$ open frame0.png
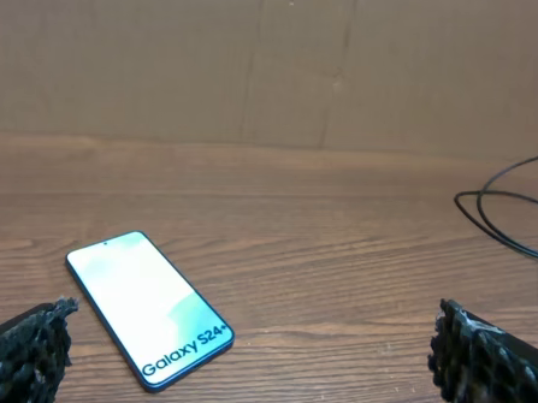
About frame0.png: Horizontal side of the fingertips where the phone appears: left
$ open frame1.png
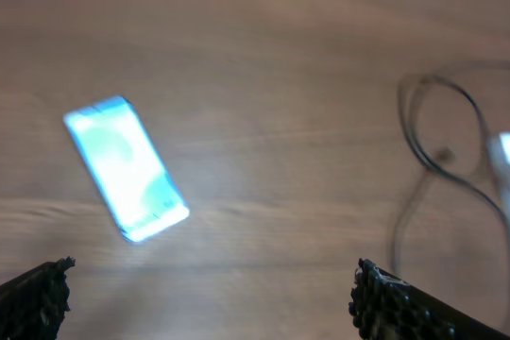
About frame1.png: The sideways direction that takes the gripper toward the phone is left.
